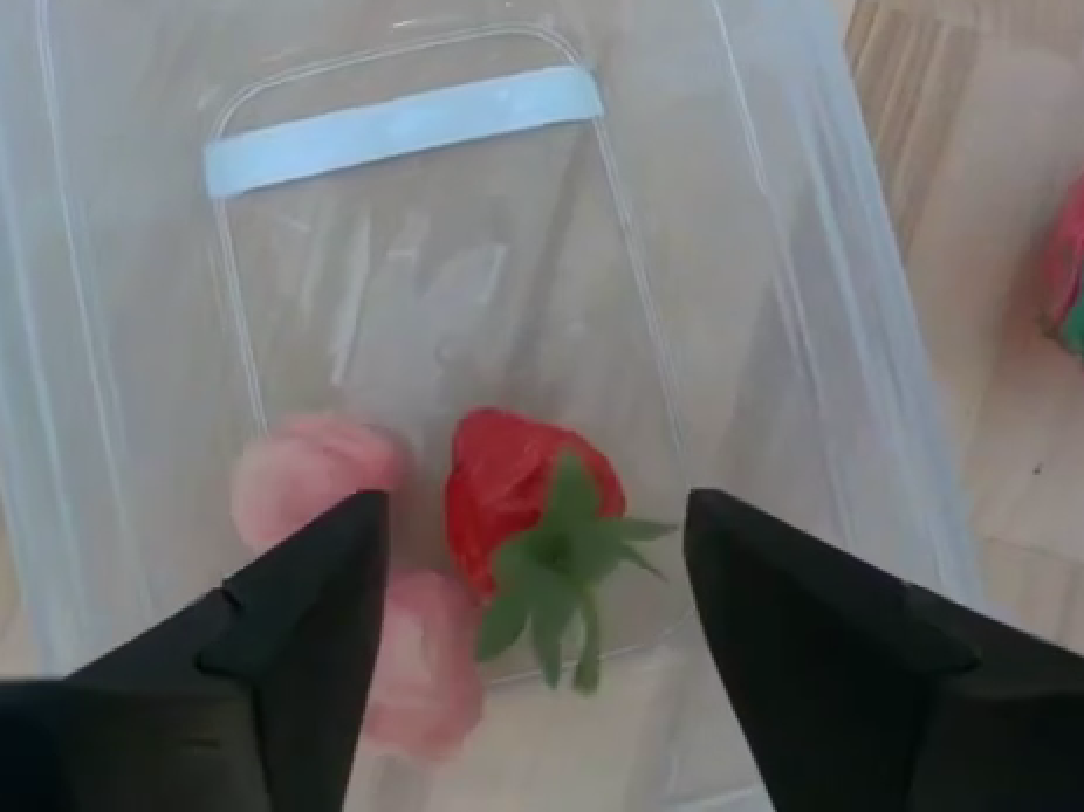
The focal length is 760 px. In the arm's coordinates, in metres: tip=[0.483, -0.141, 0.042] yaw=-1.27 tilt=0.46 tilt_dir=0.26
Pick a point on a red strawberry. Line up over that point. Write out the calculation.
Red strawberry: pixel (520, 513)
Where the gripper would land: (530, 521)
Error right in the image ≈ -0.002 m
Error up in the image ≈ 0.002 m
Image right, in the arm's axes = (cos(yaw), sin(yaw)) = (cos(-1.27), sin(-1.27)) = (0.296, -0.955)
Image up, in the arm's axes = (-sin(yaw), cos(yaw)) = (0.955, 0.296)
Move = error right × image right + error up × image up = -0.002 × (0.296, -0.955) + 0.002 × (0.955, 0.296) = (0.001, 0.003) m
Target = tip + move = (0.483, -0.141) + (0.001, 0.003) = (0.484, -0.138) m
Distance to move = √(0.001² + 0.003²) = 0.003 m
Lined up already (within 0.02 m)? 0.003 < 0.02, so yes
